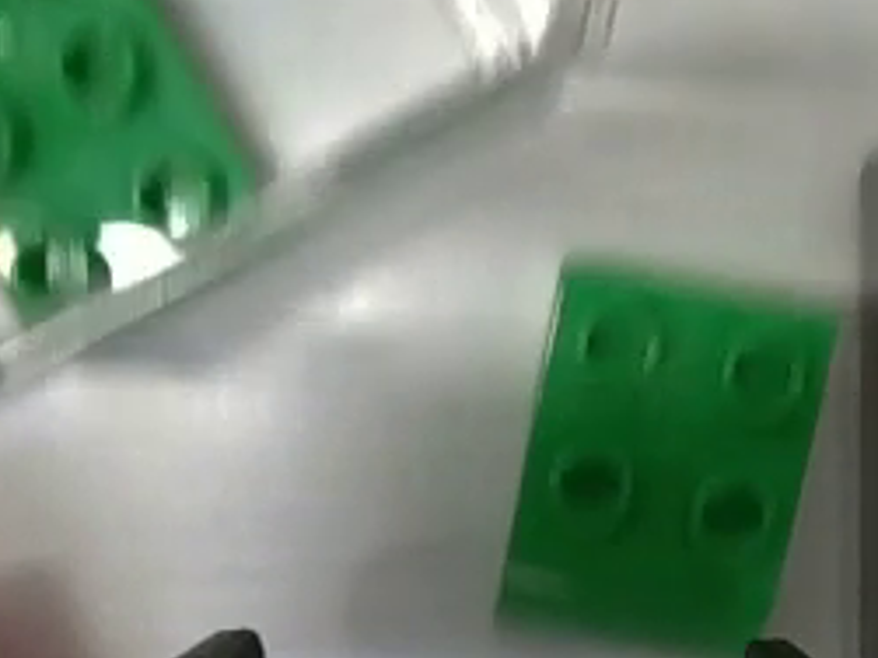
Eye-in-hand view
How wide is the green brick near (680, 390), so I know how far to open the claw? A rough figure will do. Don't use digits.
=> Three centimetres
